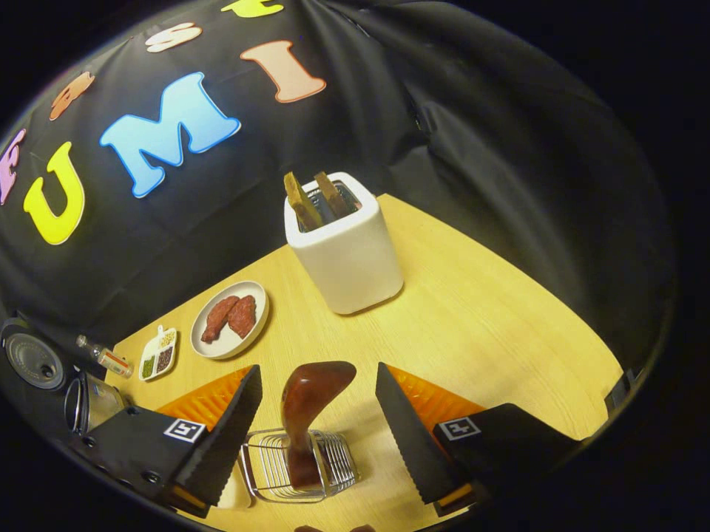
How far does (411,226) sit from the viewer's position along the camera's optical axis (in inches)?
17.41

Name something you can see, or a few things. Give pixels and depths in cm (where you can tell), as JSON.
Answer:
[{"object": "little bottle", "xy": [102, 358]}, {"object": "wire chopstick holder", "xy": [265, 465]}, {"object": "cooker", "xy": [91, 406]}, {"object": "dark wooden spoon", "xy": [309, 399]}, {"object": "wooden table", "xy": [494, 332], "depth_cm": 23.9}, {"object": "white box", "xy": [346, 251], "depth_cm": 24.9}]

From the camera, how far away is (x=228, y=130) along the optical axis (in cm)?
43.4

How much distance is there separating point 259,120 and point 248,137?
6.5 centimetres

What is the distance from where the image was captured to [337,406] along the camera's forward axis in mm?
232

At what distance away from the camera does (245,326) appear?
1.182 feet

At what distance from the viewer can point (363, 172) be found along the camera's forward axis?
667 mm

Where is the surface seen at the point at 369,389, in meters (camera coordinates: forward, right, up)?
(0.240, 0.022, -0.161)

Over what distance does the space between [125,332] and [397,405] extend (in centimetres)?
93.6

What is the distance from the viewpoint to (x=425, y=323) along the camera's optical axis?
0.28m

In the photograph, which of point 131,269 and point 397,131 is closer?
point 131,269

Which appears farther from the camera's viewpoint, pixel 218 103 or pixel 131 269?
pixel 131 269

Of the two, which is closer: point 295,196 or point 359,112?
point 295,196

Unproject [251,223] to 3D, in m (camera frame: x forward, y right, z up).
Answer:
(0.571, -0.269, 0.130)

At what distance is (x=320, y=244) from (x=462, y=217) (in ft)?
1.96

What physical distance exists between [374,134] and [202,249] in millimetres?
625

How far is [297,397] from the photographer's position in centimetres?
9.3

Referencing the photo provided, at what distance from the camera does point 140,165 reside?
0.35 m
